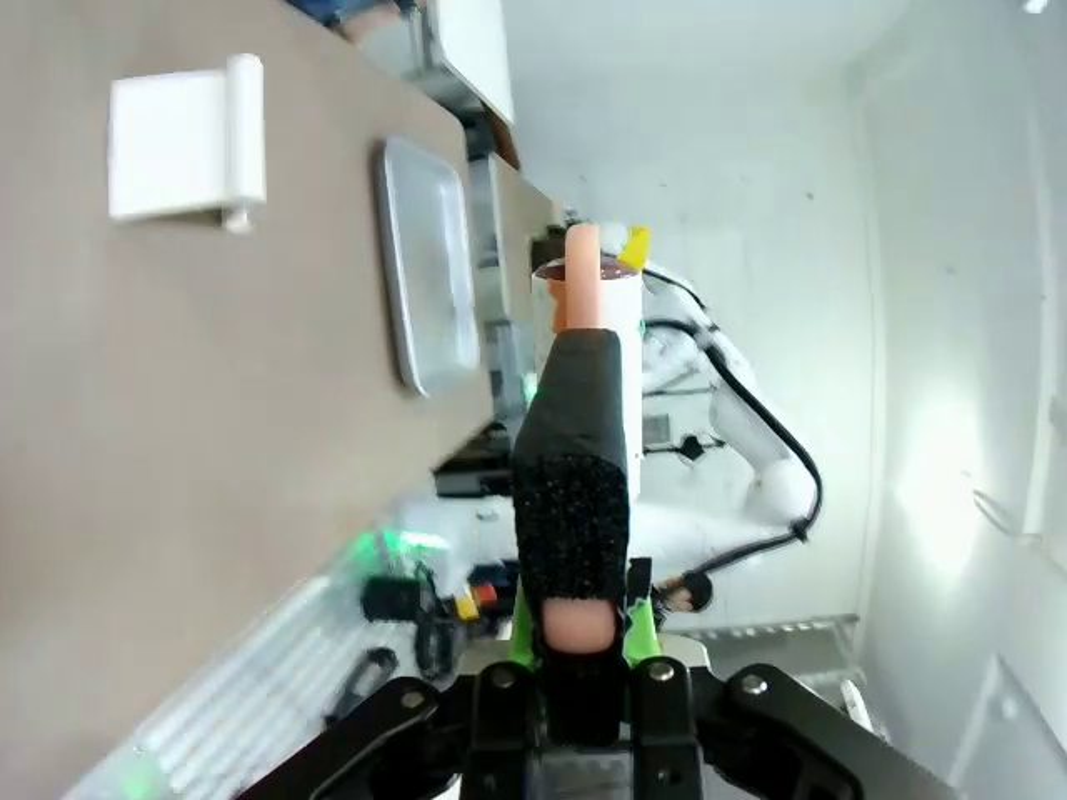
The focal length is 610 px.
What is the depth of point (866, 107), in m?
3.088
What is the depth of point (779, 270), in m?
3.616
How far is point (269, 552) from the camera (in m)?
0.487
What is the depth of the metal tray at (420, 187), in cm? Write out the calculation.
Actual size ≈ 36.4 cm
Edge pixels: (416, 146), (441, 388)
Size in the image = √((441 − 416)² + (388 − 146)²) = 243 px
Distance = focal length × actual size / size in the image = 610 × 36.4 / 243 = 91.4 cm
